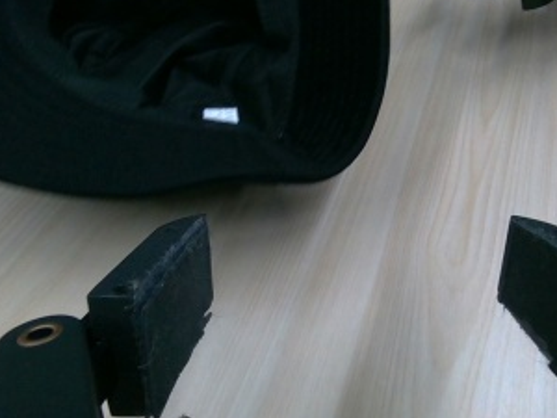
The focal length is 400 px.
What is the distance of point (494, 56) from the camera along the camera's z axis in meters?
0.277

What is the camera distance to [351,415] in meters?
0.157

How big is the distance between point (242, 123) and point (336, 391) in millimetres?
166

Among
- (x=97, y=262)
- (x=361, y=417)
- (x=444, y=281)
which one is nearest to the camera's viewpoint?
(x=361, y=417)

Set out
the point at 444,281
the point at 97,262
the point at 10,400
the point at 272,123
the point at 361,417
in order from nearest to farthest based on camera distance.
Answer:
the point at 10,400
the point at 361,417
the point at 444,281
the point at 97,262
the point at 272,123

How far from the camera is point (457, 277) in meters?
0.183

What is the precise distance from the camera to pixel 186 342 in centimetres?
8.5

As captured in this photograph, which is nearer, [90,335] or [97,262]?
[90,335]

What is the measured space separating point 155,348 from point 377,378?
11.9 centimetres

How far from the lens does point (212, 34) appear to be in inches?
12.26

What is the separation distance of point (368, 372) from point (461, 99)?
18.7 cm

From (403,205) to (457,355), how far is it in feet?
0.268

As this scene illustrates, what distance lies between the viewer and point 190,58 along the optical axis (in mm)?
301

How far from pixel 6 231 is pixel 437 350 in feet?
0.773

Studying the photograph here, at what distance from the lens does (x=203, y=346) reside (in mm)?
183

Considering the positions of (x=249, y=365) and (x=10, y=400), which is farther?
(x=249, y=365)

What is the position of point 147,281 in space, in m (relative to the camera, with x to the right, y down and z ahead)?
(-0.022, 0.013, 0.072)

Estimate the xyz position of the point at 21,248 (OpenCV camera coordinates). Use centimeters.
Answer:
(-13.7, 2.1, 23.1)

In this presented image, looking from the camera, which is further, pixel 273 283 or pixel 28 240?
pixel 28 240

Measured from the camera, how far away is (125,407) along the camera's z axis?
2.86 inches

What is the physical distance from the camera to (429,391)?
0.157 meters

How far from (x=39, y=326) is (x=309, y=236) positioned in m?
0.150

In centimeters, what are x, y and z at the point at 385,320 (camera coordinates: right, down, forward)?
(4.8, 5.0, 17.7)
